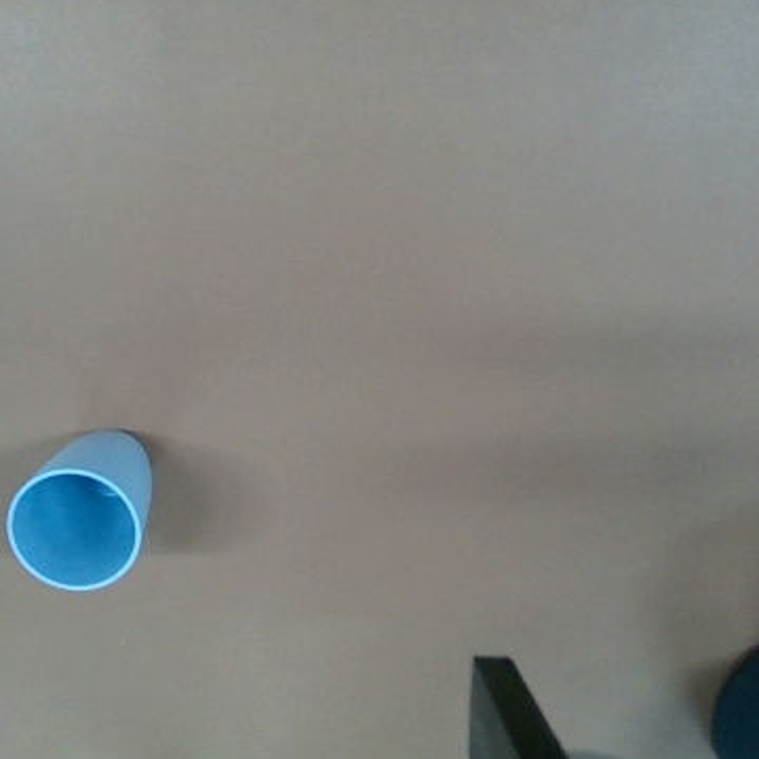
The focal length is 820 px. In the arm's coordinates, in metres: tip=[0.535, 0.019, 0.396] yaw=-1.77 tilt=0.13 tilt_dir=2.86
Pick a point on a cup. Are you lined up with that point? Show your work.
Cup: at (79, 513)
Going straight down, the gripper lands at: (275, 323)
Gap right in the picture ≈ -0.134 m
Gap up in the picture ≈ -0.122 m
Picture right, in the arm's axes = (cos(yaw), sin(yaw)) = (cos(-1.77), sin(-1.77)) = (-0.198, -0.980)
Picture up, in the arm's axes = (-sin(yaw), cos(yaw)) = (0.980, -0.198)
Move = gap right × picture right + gap up × picture up = -0.134 × (-0.198, -0.980) + (-0.122) × (0.980, -0.198) = (-0.093, 0.155) m
Target = tip + move = (0.535, 0.019) + (-0.093, 0.155) = (0.442, 0.174) m
Distance to move = √((-0.093)² + 0.155²) = 0.181 m
Lined up (within 0.02 m)? 0.181 ≥ 0.02, so no
